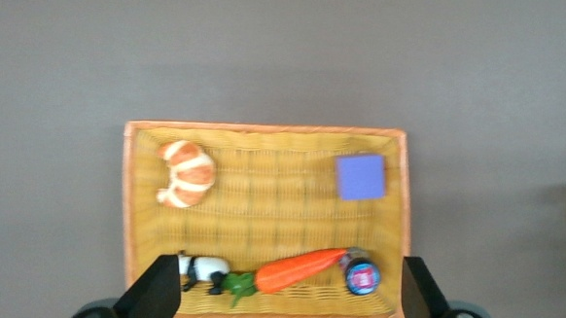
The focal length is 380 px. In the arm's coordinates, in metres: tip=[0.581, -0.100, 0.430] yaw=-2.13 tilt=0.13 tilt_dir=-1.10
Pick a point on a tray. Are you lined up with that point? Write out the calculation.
Tray: pixel (403, 191)
Going straight down, the gripper lands at: (290, 182)
Error right in the picture ≈ 0.161 m
Error up in the picture ≈ -0.010 m
Picture right, in the arm's axes = (cos(yaw), sin(yaw)) = (cos(-2.13), sin(-2.13)) = (-0.531, -0.848)
Picture up, in the arm's axes = (-sin(yaw), cos(yaw)) = (0.848, -0.531)
Move = error right * picture right + error up * picture up = 0.161 * (-0.531, -0.848) + (-0.010) * (0.848, -0.531) = (-0.094, -0.131) m
Goal = tip + move = (0.581, -0.100) + (-0.094, -0.131) = (0.487, -0.231) m
Distance to move = sqrt((-0.094)^2 + (-0.131)^2) = 0.161 m
Lined up (within 0.02 m)? 0.161 >= 0.02, so no
